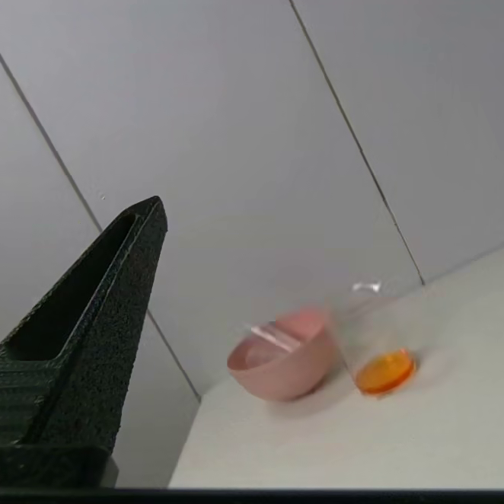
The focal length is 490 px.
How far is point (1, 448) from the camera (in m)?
0.06
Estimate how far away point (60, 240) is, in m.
0.74
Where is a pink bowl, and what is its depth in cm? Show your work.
Pixel: (279, 381)
Opposite edges: (242, 386), (330, 333)
Size in pixels = √((330 − 242)² + (386 − 333)²) = 103 px
Real size ≈ 12.4 cm
Depth = focal length × real size ÷ size in pixels = 490 × 12.4 ÷ 103 = 59.0 cm
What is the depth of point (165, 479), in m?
0.83
